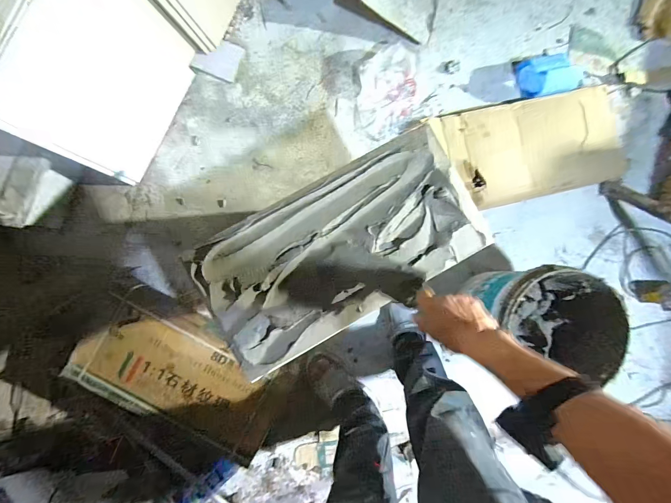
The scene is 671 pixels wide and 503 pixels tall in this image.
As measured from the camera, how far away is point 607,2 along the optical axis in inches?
41.14

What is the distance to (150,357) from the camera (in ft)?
3.14

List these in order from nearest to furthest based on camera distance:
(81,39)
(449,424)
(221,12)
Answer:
(449,424)
(81,39)
(221,12)

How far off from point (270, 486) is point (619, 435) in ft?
3.66

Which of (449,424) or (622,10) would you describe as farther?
(622,10)

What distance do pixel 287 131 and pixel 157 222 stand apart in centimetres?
53.8

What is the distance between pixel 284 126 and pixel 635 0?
4.070 ft

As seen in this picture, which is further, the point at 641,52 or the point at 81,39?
the point at 641,52

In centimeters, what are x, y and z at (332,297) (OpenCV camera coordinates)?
(-0.5, 9.4, 64.1)

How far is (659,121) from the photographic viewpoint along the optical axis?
106.1 centimetres

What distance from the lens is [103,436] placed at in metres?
1.06

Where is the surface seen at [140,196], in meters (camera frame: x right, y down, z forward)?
(-0.660, -0.185, 1.054)

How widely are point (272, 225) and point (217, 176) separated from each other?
531 mm

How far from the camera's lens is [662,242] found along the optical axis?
1.06 m

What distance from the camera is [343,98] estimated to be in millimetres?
1055

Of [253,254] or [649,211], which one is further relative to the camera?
[649,211]

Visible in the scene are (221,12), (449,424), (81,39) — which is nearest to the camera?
(449,424)

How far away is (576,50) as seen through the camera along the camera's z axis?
1.06 metres

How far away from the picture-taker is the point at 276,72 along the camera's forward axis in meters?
1.05

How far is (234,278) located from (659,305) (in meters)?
1.41

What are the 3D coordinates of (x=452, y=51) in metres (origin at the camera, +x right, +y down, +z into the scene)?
(0.392, -0.669, 1.041)

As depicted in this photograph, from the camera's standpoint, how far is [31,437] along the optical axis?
45.45 inches

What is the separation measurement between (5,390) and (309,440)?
115.6cm
